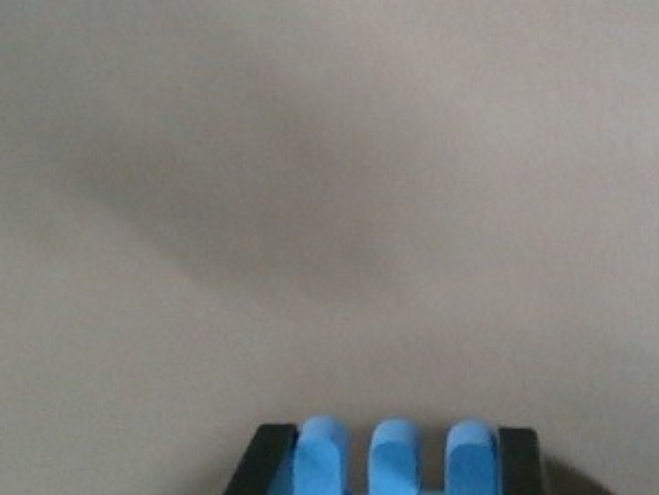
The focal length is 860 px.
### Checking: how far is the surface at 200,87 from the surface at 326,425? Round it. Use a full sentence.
Taking depth into account, the surface at 200,87 and the surface at 326,425 are 10 cm apart.

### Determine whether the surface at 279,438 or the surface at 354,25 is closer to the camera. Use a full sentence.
For the surface at 279,438 versus the surface at 354,25, closer to the camera is the surface at 279,438.

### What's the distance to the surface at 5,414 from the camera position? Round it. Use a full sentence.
The distance between the lens and the surface at 5,414 is 26 cm.

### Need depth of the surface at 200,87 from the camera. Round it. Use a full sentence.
The range from the camera to the surface at 200,87 is 22 cm.

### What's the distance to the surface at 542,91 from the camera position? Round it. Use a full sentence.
Judging by eye, the surface at 542,91 is 20 cm from the camera.

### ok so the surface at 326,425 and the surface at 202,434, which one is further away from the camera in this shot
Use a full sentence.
Measured from the camera, the farther of the surface at 326,425 and the surface at 202,434 is the surface at 202,434.

